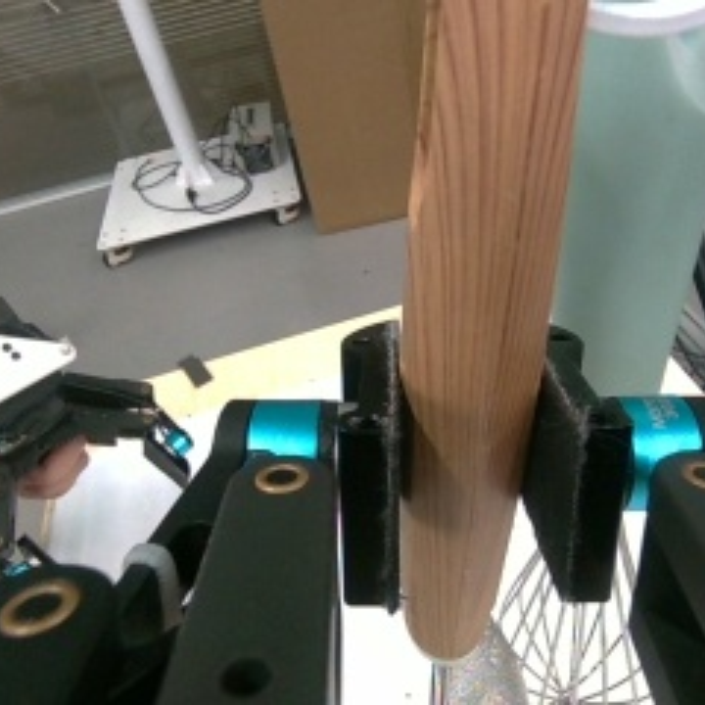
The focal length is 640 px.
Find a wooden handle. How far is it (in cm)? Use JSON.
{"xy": [500, 71], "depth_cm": 6.6}
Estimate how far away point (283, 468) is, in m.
0.071
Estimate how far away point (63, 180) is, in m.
2.498
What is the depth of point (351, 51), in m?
1.713
